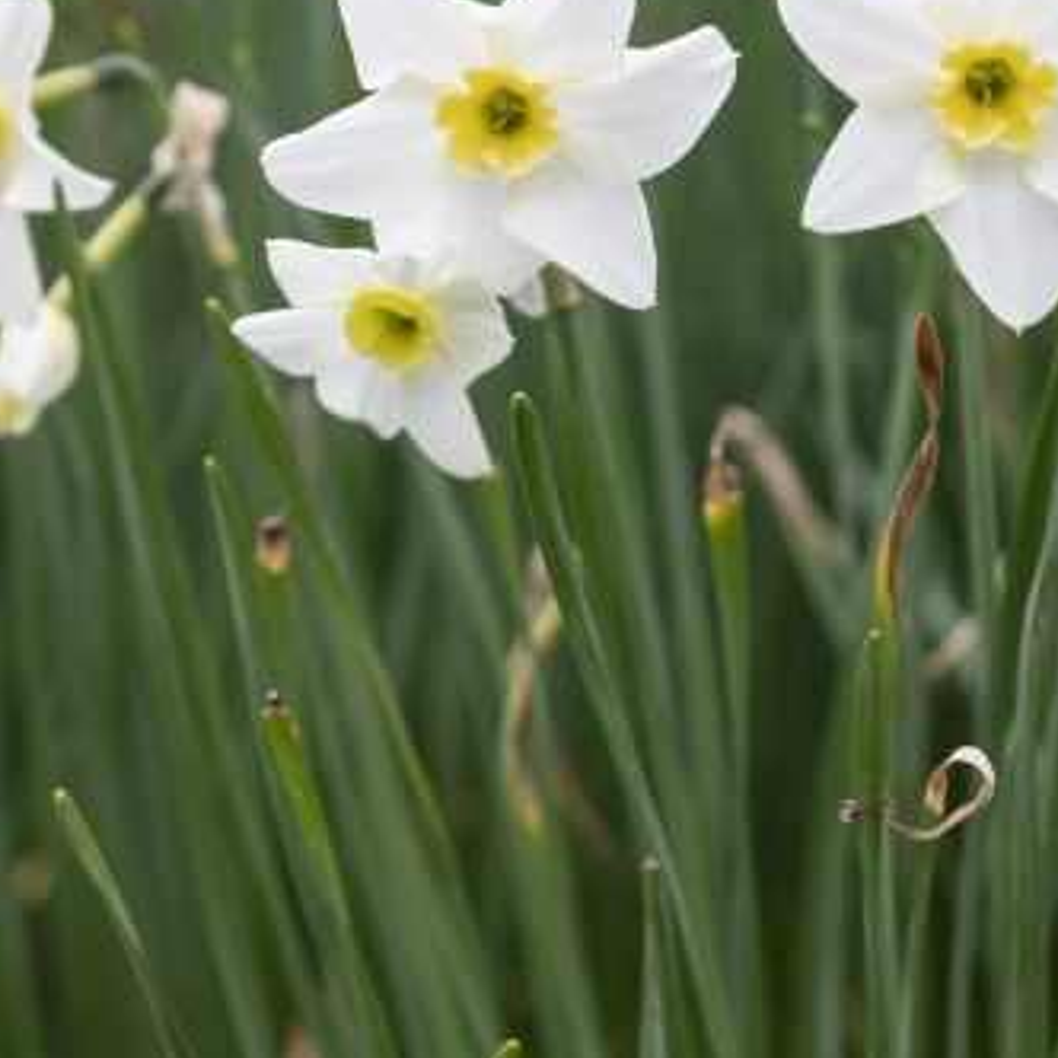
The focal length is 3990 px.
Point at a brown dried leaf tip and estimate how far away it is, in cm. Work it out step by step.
Pixel: (913, 476)
Opposite edges: (884, 626), (935, 323)
Span in pixels = sqrt((935 - 884)**2 + (626 - 323)**2) = 307 px
Physical span ~ 4.5 cm
Distance from the camera = focal length * physical span / span in pixels = 3990 * 4.5 / 307 = 58.5 cm
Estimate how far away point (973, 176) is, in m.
0.547
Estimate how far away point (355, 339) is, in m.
0.594
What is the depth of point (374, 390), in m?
0.595
